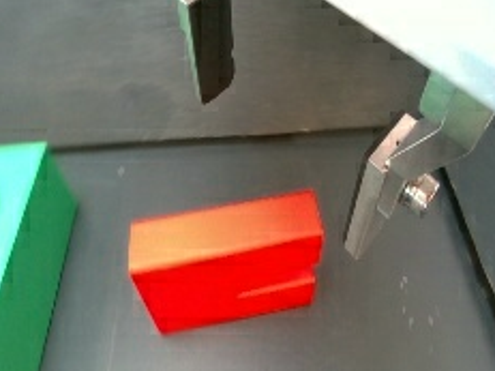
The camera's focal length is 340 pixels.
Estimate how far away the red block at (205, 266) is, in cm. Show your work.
True span: about 9.9 cm
Edges: (133, 280), (321, 246)
Span in pixels = sqrt((321 - 133)^2 + (280 - 246)^2) = 191 px
Depth = focal length * true span / span in pixels = 340 * 9.9 / 191 = 17.6 cm
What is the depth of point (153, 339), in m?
0.21
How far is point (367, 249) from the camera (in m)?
0.24
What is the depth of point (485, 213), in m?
0.23
